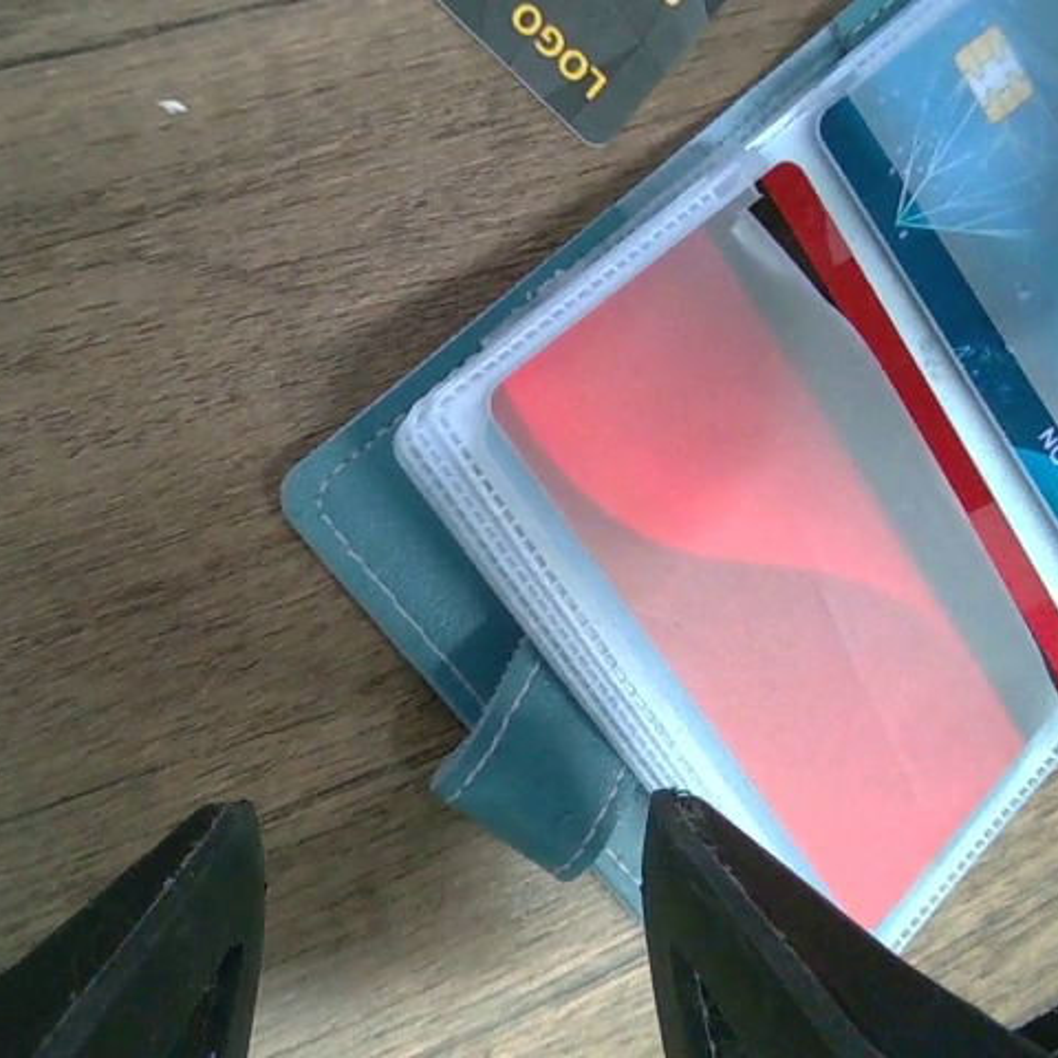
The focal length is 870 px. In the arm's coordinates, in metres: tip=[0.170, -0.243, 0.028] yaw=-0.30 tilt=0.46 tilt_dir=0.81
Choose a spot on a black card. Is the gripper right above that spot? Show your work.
Black card: at (589, 56)
Spot straight below the gripper: (421, 793)
Gap right in the image ≈ 0.024 m
Gap up in the image ≈ 0.098 m
Image right, in the arm's axes = (cos(yaw), sin(yaw)) = (cos(-0.30), sin(-0.30)) = (0.955, -0.296)
Image up, in the arm's axes = (-sin(yaw), cos(yaw)) = (0.296, 0.955)
Move = gap right · image right + gap up · image up = 0.024 · (0.955, -0.296) + 0.098 · (0.296, 0.955) = (0.052, 0.086) m
New position = tip + move = (0.170, -0.243) + (0.052, 0.086) = (0.222, -0.157) m
Length of the move = √(0.052² + 0.086²) = 0.100 m
Lined up (within 0.02 m)? 0.100 ≥ 0.02, so no
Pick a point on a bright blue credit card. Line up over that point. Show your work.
Bright blue credit card: at (992, 148)
Spot straight below the gripper: (421, 793)
Gap right in the image ≈ 0.077 m
Gap up in the image ≈ 0.086 m
Image right, in the arm's axes = (cos(yaw), sin(yaw)) = (cos(-0.30), sin(-0.30)) = (0.955, -0.296)
Image up, in the arm's axes = (-sin(yaw), cos(yaw)) = (0.296, 0.955)
Move = gap right · image right + gap up · image up = 0.077 · (0.955, -0.296) + 0.086 · (0.296, 0.955) = (0.099, 0.059) m
New position = tip + move = (0.170, -0.243) + (0.099, 0.059) = (0.269, -0.184) m
Length of the move = √(0.099² + 0.059²) = 0.115 m
Lined up to begin with (within 0.02 m)? 0.115 ≥ 0.02, so no
